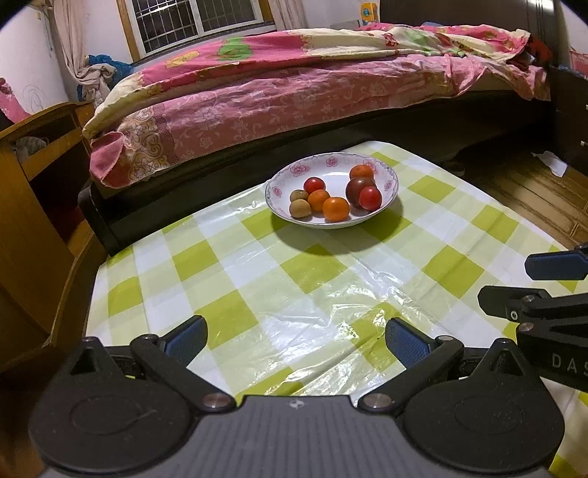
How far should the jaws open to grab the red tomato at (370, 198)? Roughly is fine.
3 centimetres wide.
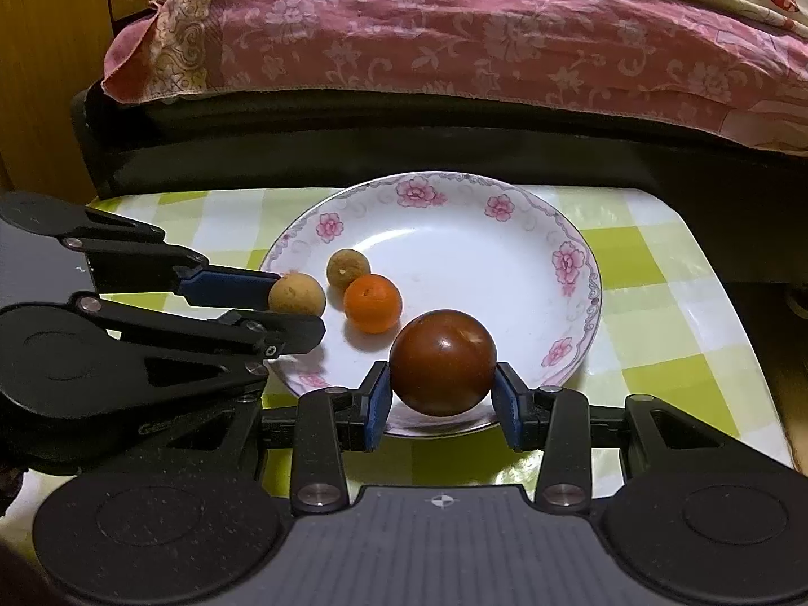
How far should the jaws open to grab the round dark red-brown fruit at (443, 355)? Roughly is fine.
4 centimetres wide.
